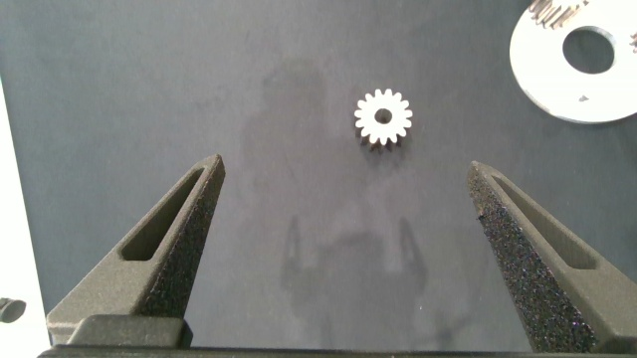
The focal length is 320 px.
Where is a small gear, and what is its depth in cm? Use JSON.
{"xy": [383, 114], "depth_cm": 29.5}
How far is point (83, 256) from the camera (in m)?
0.319
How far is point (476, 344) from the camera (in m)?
0.281
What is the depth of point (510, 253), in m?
0.095
